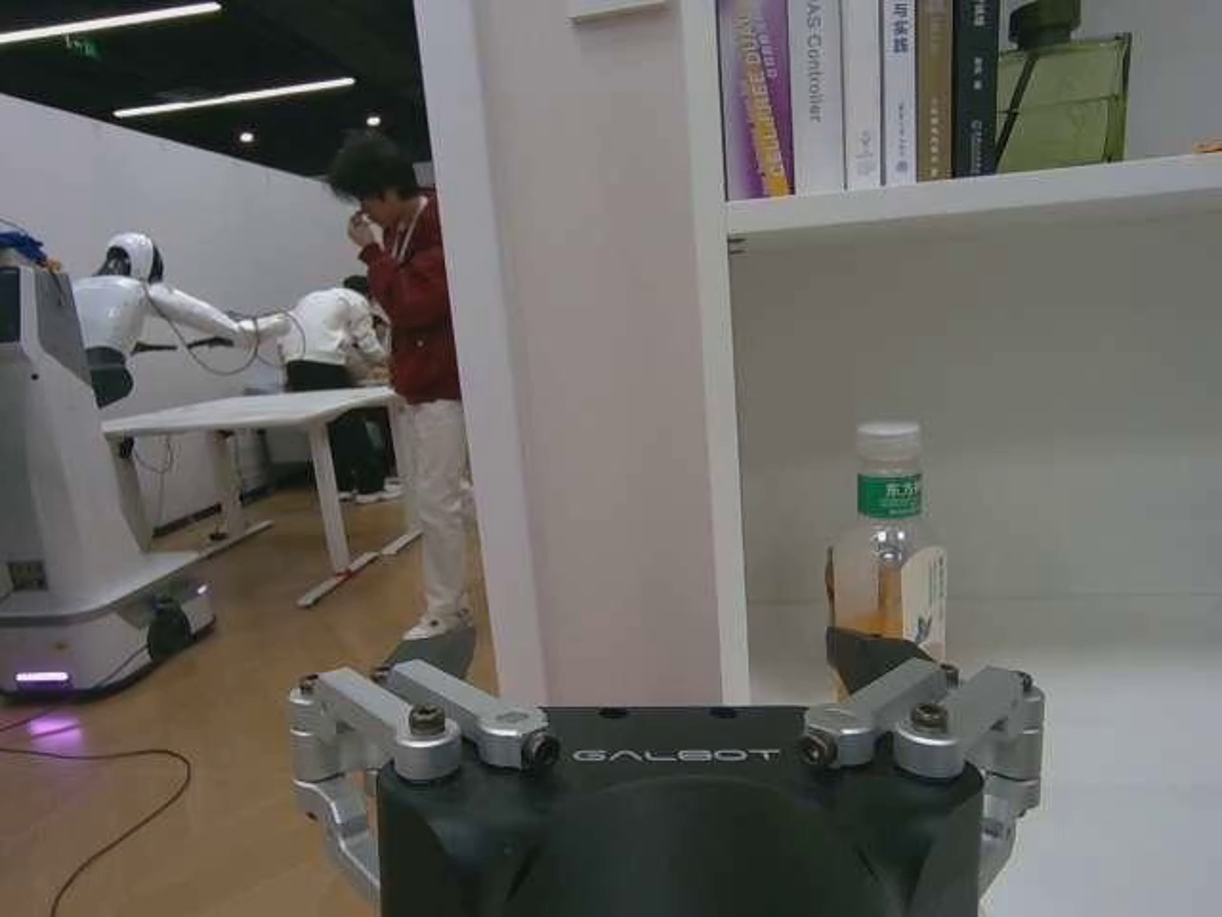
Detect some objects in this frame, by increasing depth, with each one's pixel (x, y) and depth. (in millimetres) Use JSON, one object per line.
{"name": "white table", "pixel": [1127, 822], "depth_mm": 386}
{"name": "brown book", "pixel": [938, 56], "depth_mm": 437}
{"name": "white book", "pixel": [894, 69], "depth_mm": 443}
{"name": "dark green book", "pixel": [965, 161], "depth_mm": 448}
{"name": "white book", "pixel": [814, 25], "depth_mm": 448}
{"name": "white book", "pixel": [871, 140], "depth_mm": 454}
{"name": "purple book", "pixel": [755, 67], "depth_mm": 461}
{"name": "plastic tea bottle", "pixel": [888, 570], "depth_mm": 471}
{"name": "green glass bottle", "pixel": [1062, 98], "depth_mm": 483}
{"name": "white humanoid robot", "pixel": [128, 287], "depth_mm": 2507}
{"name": "white table", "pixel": [312, 411], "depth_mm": 3033}

